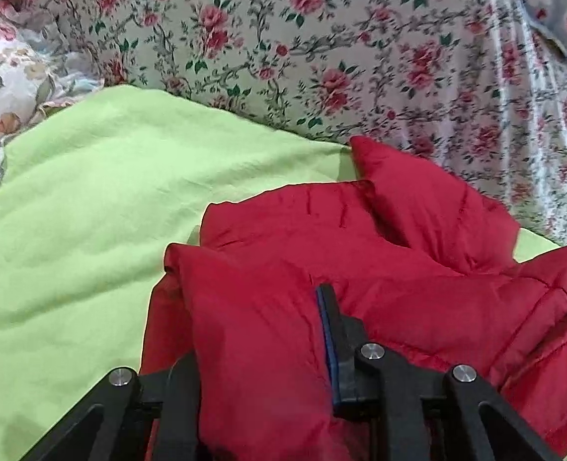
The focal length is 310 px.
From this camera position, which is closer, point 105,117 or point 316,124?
point 105,117

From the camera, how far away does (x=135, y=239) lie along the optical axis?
0.233m

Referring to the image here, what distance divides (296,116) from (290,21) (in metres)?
0.112

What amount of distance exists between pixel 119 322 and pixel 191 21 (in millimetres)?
290

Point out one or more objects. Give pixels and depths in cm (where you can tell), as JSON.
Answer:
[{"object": "green sheet", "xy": [80, 212], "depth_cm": 22.3}, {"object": "red puffer jacket", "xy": [403, 266]}]

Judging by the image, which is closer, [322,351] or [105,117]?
[322,351]

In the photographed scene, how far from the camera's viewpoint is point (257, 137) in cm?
31.2

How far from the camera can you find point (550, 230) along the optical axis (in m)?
0.437

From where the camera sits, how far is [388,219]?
0.909ft

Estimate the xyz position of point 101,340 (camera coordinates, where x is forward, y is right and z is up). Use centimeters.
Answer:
(18.8, -13.4, -8.3)

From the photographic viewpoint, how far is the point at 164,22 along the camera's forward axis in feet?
0.831

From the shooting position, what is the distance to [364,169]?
0.293 m

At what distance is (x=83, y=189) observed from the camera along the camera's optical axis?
232mm

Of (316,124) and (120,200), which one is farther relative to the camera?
(316,124)

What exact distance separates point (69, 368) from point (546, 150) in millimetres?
641

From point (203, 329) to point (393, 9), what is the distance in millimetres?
312

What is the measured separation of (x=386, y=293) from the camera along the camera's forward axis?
14.7 cm

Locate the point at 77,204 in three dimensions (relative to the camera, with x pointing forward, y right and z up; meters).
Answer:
(0.225, -0.180, 0.020)
